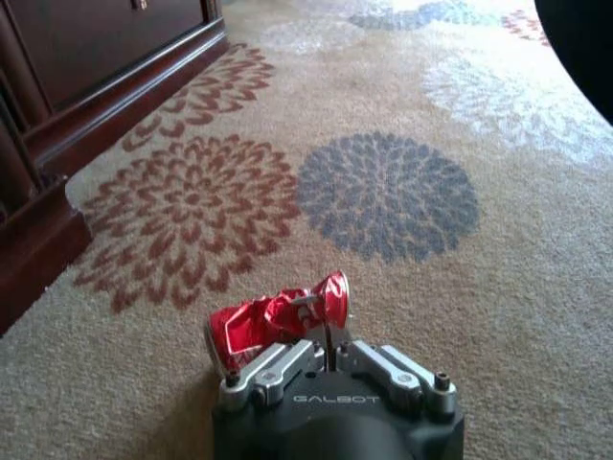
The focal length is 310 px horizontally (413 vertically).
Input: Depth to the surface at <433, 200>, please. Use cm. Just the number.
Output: 41.0
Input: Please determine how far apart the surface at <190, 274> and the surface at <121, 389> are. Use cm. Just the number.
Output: 10.8
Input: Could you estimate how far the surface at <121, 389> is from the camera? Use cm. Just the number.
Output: 26.2
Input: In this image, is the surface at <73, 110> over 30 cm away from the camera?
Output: yes
